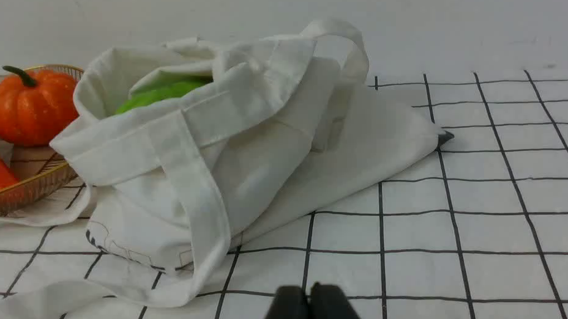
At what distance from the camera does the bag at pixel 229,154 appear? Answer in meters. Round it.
0.37 m
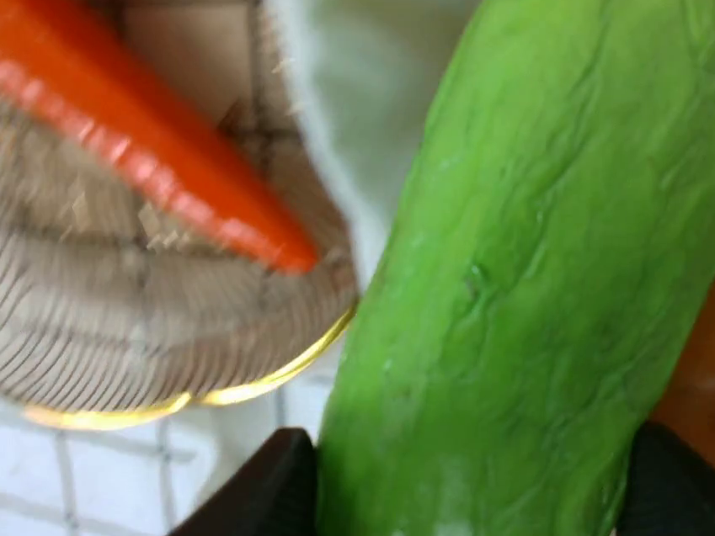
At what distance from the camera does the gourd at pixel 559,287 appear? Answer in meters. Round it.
0.09 m
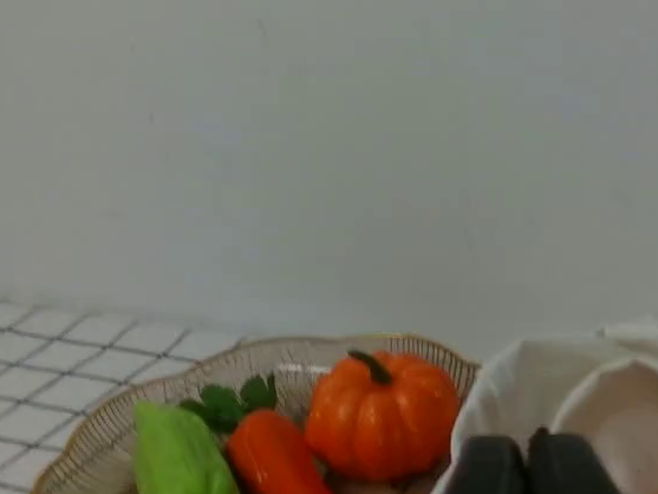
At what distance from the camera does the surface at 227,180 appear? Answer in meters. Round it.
0.74 m
